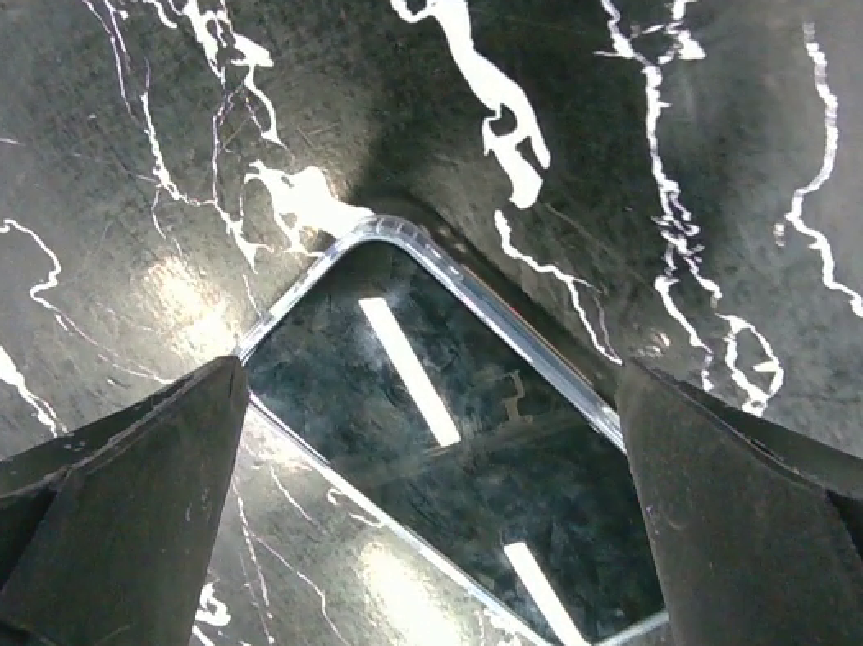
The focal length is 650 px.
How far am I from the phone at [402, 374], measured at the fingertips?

0.027 meters

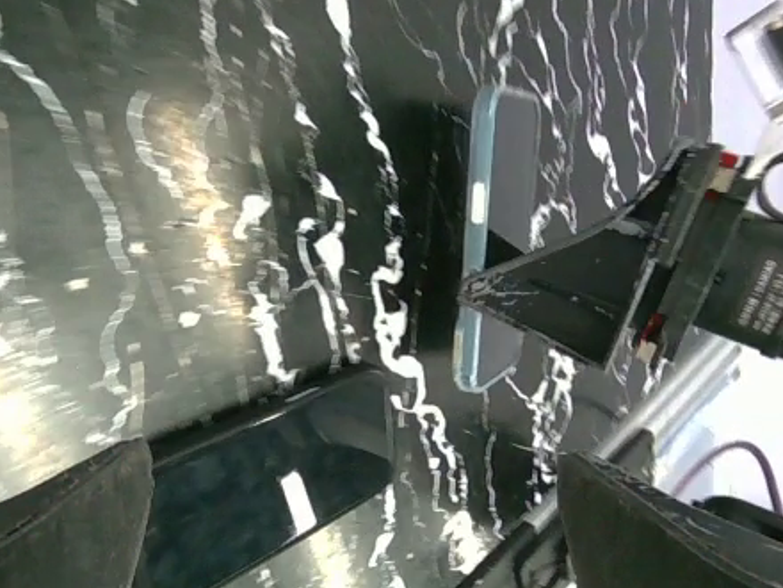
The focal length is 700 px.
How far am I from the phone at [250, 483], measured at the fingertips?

0.177 meters

